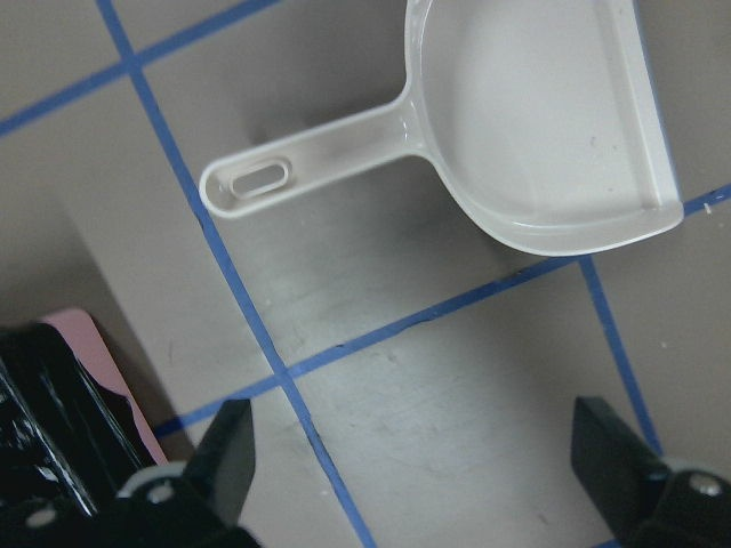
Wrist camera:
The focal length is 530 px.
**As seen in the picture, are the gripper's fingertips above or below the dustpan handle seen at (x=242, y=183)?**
below

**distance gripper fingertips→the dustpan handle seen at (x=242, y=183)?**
192 mm

